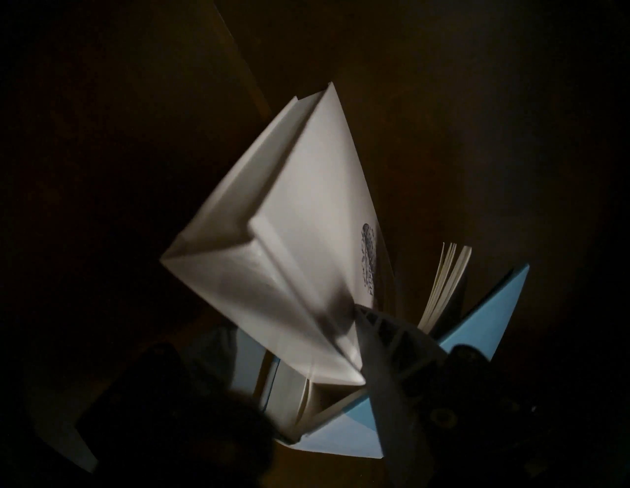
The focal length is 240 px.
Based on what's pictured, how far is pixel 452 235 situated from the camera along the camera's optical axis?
231 mm

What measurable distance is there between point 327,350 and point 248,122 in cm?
14.5

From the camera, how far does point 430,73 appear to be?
0.450 feet

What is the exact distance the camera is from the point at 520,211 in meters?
0.193

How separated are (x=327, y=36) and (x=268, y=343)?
0.180m

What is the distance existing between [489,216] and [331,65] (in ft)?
0.610

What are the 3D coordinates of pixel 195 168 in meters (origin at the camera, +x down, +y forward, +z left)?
(-0.037, 0.112, 0.058)

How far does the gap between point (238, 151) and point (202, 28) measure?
3.07 inches

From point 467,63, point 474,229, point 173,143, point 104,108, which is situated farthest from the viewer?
point 474,229

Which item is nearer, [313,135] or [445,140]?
[313,135]

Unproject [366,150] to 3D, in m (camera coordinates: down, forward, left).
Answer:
(-0.076, 0.187, -0.042)

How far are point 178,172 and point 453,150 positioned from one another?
186 mm

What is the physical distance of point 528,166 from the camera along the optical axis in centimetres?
16.2

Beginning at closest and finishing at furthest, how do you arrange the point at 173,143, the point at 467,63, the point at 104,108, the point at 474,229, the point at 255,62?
the point at 104,108, the point at 173,143, the point at 467,63, the point at 255,62, the point at 474,229

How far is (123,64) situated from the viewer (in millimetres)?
75

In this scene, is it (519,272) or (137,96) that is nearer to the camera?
(137,96)

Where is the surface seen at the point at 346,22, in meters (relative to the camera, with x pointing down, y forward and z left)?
(-0.137, 0.126, -0.020)

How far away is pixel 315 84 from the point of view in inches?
6.24

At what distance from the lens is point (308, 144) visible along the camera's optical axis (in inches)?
4.00

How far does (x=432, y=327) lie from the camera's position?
4.70 inches

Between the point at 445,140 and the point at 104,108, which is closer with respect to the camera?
the point at 104,108

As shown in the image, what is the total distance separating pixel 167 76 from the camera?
0.315ft

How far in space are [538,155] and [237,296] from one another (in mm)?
230
